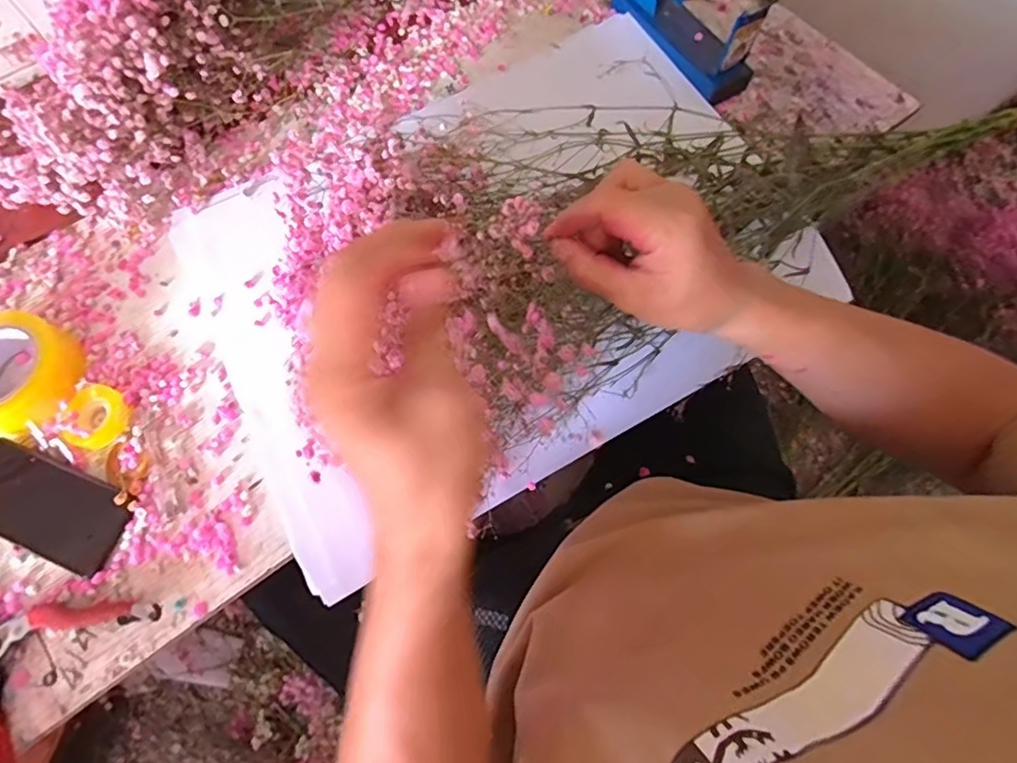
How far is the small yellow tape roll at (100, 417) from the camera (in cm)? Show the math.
Opposite edges: (62, 419), (131, 419)
Physical size ≈ 6.7 cm
Size in pixels = 131 - 62 = 69 px
Focal length ≈ 560 px
Distance = focal length · physical size / size in pixels = 560 · 6.7 / 69 = 54.4 cm
